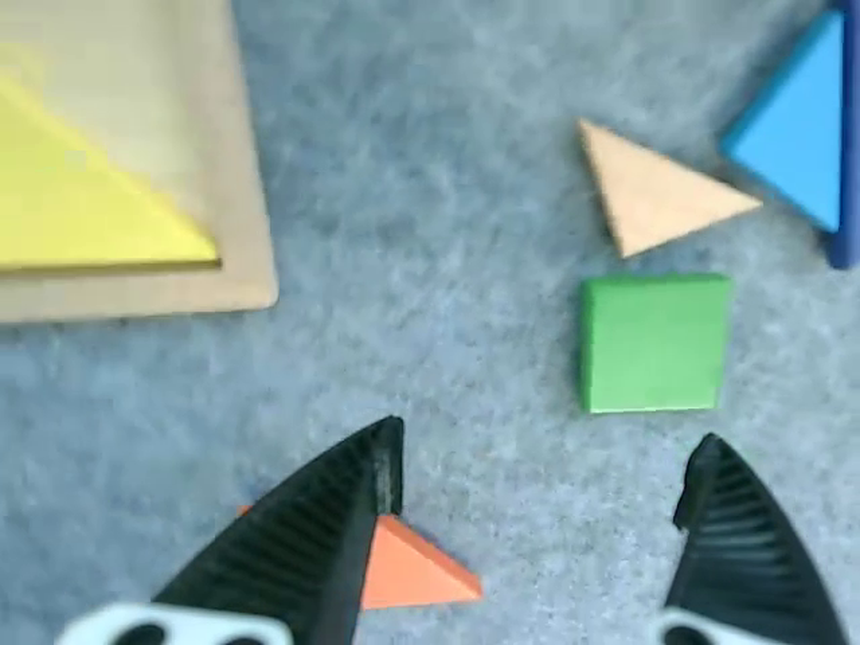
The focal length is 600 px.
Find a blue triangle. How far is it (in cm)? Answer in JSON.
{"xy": [804, 126], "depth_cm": 13.5}
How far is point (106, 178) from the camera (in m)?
0.139
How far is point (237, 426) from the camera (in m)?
0.168
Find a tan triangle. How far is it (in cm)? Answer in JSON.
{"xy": [655, 200], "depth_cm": 14.0}
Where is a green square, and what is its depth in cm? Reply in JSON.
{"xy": [655, 340], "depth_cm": 15.1}
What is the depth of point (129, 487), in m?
0.174
